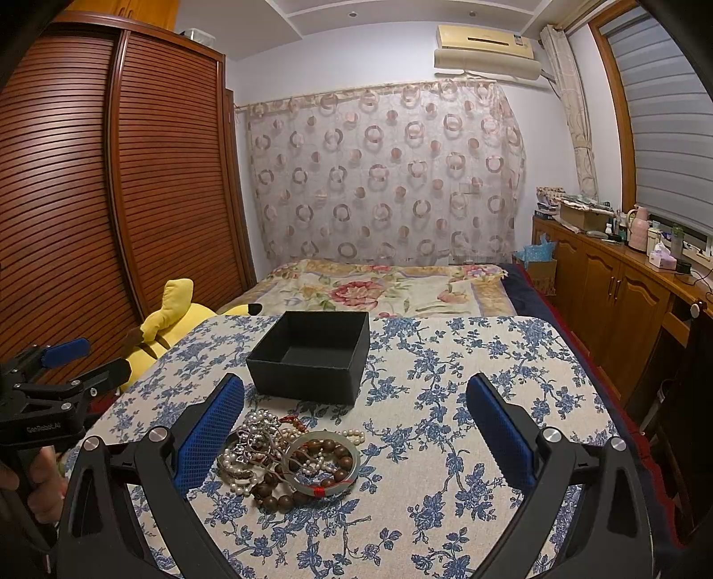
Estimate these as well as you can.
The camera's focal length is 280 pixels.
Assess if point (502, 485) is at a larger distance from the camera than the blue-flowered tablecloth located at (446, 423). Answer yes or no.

No

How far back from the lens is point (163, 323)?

63.1 cm

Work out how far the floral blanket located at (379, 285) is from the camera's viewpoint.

136.1 cm

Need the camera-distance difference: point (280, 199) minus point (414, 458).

198.2 cm

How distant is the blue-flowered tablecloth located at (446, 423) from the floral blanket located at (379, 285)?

112.4 cm

